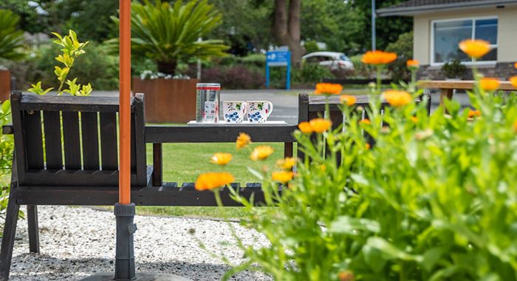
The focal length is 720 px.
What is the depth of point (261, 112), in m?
4.004
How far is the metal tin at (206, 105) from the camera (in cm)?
395.9
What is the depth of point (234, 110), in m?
3.963
